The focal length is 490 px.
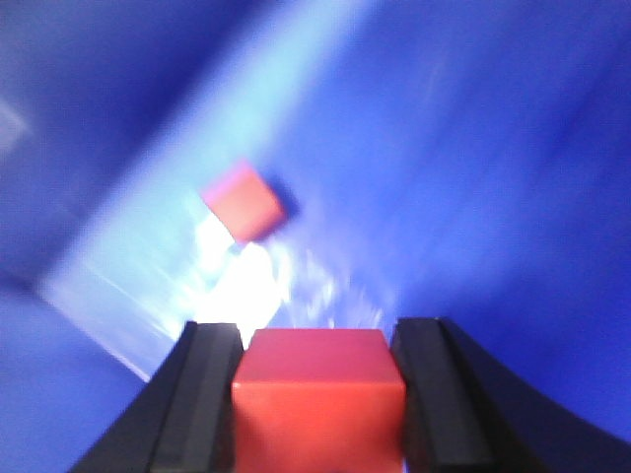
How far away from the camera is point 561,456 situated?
65 millimetres

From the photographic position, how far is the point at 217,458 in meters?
0.078

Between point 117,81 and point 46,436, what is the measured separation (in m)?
0.201

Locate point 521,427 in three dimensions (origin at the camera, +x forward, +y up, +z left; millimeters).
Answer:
(72, -30, -30)

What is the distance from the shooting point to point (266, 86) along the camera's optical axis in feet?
1.155

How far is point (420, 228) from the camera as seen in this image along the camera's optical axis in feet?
1.068

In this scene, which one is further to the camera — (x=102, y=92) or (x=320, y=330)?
(x=102, y=92)

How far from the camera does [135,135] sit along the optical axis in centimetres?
34.3

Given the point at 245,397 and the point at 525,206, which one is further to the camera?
the point at 525,206

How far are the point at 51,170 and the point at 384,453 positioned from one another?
0.280 metres

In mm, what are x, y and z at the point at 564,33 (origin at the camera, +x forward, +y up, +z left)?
(343, 129, -173)

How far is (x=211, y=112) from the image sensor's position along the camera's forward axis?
35.0cm

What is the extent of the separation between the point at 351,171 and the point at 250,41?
122 mm

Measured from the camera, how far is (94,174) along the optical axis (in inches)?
13.15

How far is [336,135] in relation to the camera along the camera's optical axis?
342mm

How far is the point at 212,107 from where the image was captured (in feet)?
1.152

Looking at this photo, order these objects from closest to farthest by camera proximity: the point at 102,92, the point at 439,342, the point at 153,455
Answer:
the point at 153,455, the point at 439,342, the point at 102,92

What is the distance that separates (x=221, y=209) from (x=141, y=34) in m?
0.116

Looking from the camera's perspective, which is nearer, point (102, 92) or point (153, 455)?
point (153, 455)

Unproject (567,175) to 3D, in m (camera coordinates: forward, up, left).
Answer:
(0.324, 0.029, -0.166)

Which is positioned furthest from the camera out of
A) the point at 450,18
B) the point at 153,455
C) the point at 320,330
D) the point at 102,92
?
the point at 450,18

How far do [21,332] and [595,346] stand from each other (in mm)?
320
